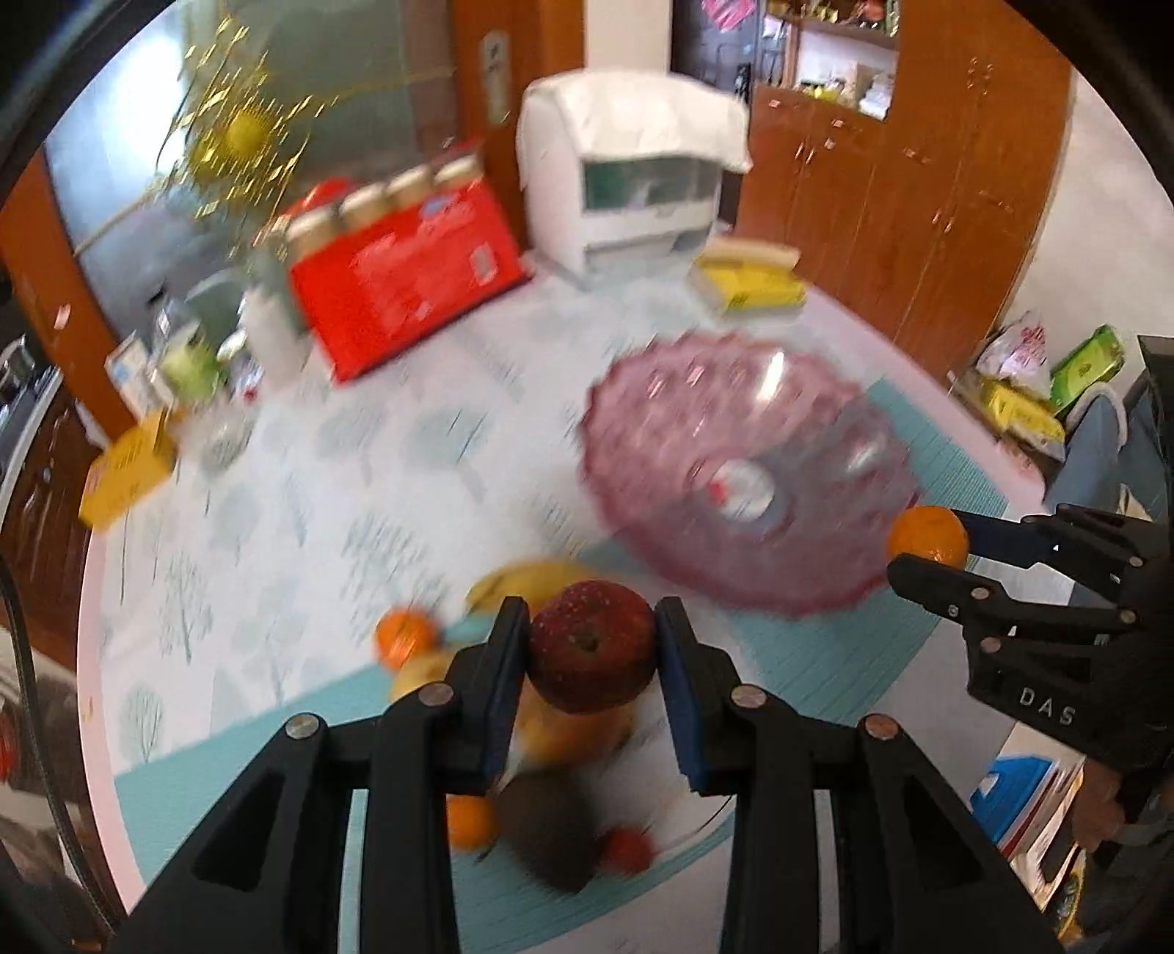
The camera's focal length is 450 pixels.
gripper aperture needed for the small dark red apple at (593, 641)? (in m)
=> 0.030m.
Distance of the banana at (536, 581) from the lens? (in m)
=> 0.296m.
What is the direct line distance between the banana at (536, 581) and the small dark red apple at (593, 641)? (in m)
=> 0.201m.
Give me the range from the camera to the small dark red apple at (593, 641). (in m)
=> 0.099m.
